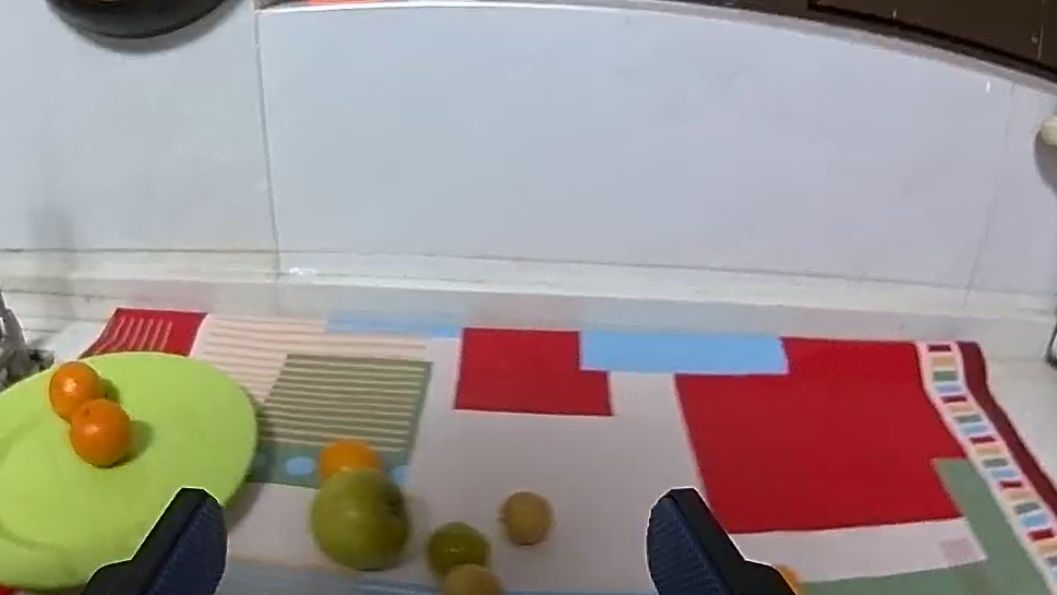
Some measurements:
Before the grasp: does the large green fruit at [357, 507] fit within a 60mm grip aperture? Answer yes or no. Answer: Yes
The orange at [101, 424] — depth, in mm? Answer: 363mm
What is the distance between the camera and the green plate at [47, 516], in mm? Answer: 328mm
